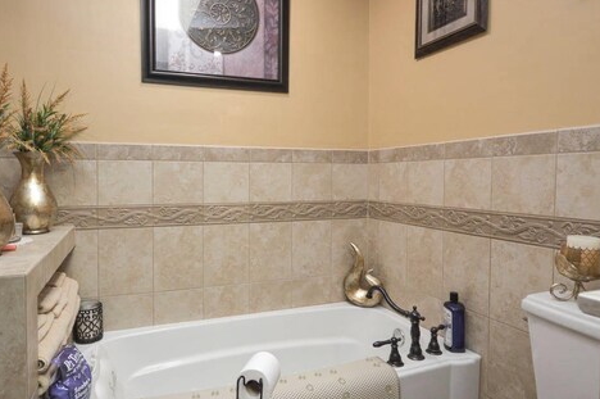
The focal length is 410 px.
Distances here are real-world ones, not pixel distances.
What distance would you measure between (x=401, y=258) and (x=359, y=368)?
2.55ft

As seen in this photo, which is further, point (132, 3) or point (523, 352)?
point (132, 3)

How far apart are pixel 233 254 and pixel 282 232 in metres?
0.29

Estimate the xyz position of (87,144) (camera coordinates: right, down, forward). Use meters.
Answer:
(-0.96, -0.25, 1.96)

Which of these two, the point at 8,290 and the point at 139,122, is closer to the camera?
the point at 8,290

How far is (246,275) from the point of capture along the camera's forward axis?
2194mm

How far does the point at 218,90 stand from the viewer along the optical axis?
2.16 metres

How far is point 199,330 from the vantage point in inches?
80.8

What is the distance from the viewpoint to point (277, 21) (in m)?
2.26

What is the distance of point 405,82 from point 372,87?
322mm

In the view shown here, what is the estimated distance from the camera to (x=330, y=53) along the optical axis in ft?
7.79

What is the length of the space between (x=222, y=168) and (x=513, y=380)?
63.1 inches

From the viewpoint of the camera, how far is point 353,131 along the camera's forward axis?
2425 millimetres

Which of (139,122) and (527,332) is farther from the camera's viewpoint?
(139,122)

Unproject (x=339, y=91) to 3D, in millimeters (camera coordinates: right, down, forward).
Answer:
(229, -615, 2395)

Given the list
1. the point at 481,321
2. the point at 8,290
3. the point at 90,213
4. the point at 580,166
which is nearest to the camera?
the point at 8,290

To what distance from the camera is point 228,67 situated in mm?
2171

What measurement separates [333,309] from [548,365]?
1.29 meters

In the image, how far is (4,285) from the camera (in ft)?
3.38

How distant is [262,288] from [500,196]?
50.5 inches

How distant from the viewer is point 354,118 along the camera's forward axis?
243cm

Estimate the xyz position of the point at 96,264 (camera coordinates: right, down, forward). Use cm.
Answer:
(-94, 31, 196)

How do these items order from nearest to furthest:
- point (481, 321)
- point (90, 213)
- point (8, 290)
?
point (8, 290) < point (481, 321) < point (90, 213)
